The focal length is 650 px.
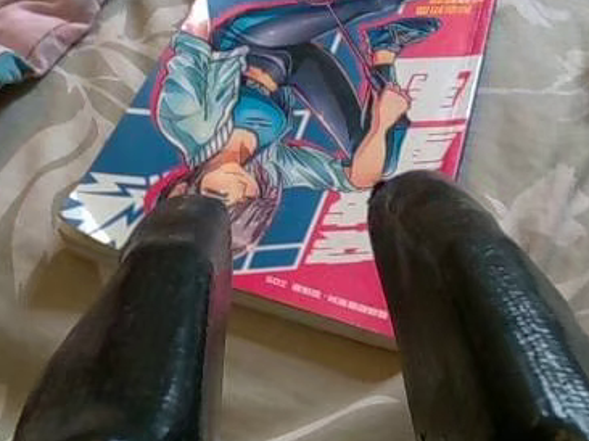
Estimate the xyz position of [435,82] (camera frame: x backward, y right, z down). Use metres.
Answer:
(-0.302, 0.066, -0.065)

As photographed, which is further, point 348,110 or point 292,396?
point 348,110

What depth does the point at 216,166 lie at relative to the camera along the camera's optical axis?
273 millimetres

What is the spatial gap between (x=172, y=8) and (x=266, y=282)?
0.555 feet

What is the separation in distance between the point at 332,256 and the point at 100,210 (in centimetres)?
9.5

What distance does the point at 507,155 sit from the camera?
28.9cm

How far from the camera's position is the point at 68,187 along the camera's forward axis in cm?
27.4

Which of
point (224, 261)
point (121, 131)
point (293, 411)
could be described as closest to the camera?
point (224, 261)

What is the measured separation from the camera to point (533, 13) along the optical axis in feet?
1.121

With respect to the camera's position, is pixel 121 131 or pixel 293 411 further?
pixel 121 131

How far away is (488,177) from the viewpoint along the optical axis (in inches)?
11.10

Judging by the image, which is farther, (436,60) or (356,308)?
(436,60)

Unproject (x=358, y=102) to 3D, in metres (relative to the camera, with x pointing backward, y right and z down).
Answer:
(-0.294, 0.029, -0.055)

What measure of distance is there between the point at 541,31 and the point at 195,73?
0.182 metres

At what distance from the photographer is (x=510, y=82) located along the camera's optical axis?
1.025 ft

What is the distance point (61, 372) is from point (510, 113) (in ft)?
0.906

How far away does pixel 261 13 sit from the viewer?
0.324 metres

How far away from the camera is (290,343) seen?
0.797ft

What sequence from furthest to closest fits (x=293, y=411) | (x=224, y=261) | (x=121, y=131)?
(x=121, y=131)
(x=293, y=411)
(x=224, y=261)

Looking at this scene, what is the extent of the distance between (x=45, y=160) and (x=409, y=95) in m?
0.166

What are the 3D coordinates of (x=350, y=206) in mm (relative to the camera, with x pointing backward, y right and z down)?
(-264, 22, -6)

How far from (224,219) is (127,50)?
24.7 centimetres

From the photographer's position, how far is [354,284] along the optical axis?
245mm
